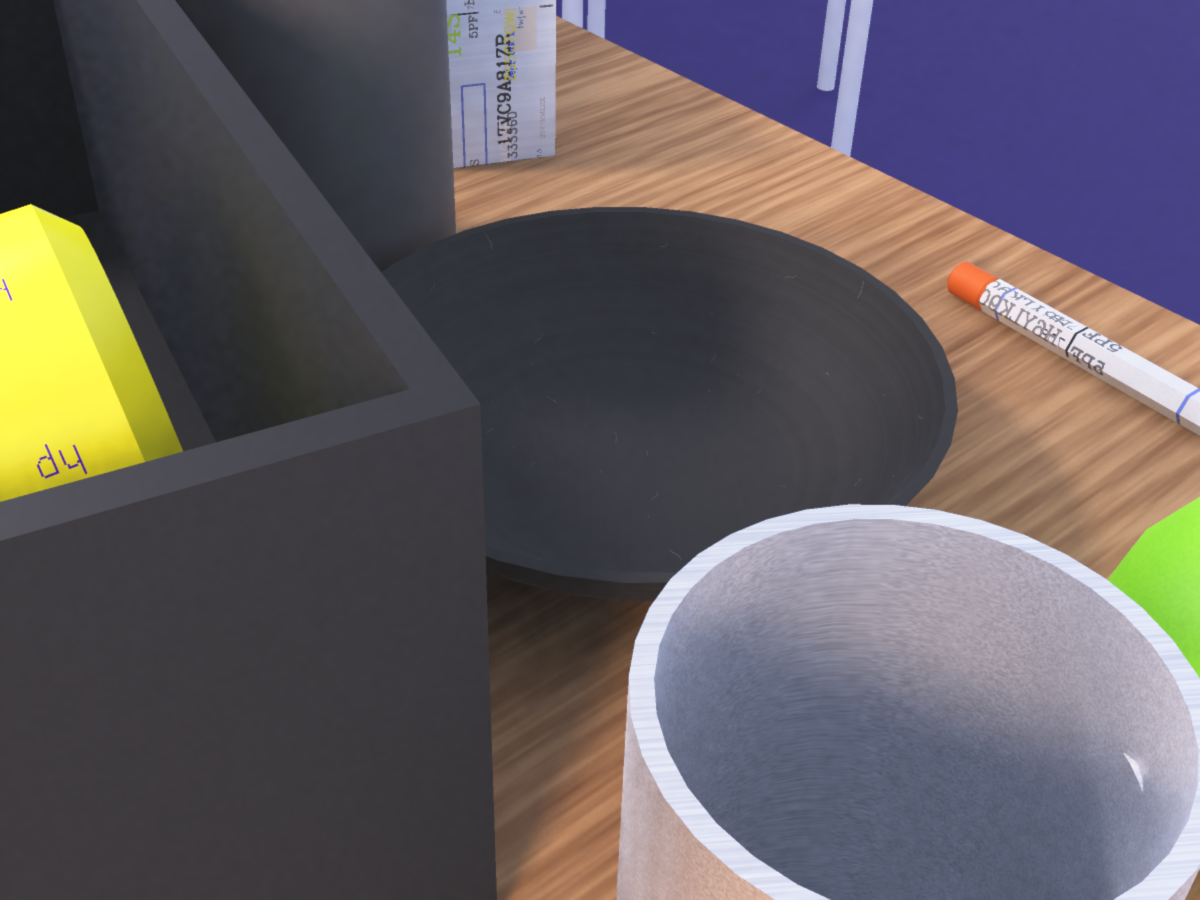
Relative to the camera, the bowl near (672, 386) sits at a depth of 393 millimeters.
The additional distance from the camera to the spot at (1073, 370), beyond the spot at (1016, 583), is 217 millimeters.
From the viewpoint of this photo, the spot at (736, 351) is 398 millimeters away.
